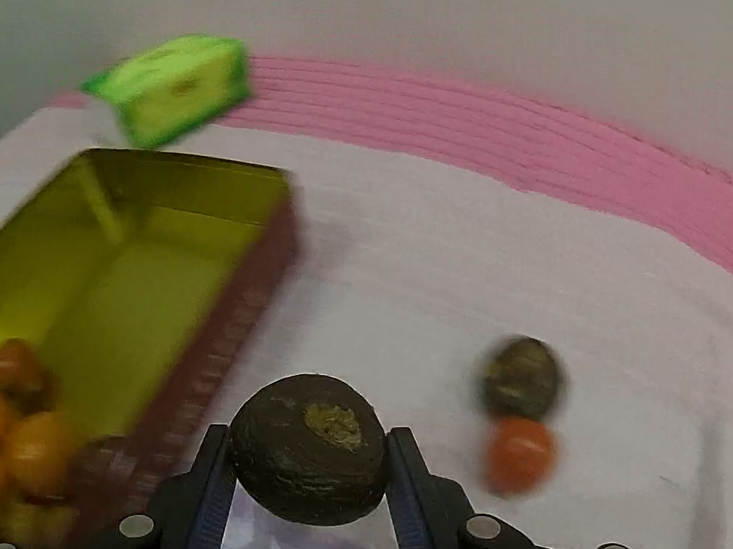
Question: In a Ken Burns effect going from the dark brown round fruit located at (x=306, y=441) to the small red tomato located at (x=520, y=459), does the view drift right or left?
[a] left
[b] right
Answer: b

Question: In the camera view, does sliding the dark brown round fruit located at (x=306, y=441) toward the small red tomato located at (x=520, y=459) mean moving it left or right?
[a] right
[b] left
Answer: a

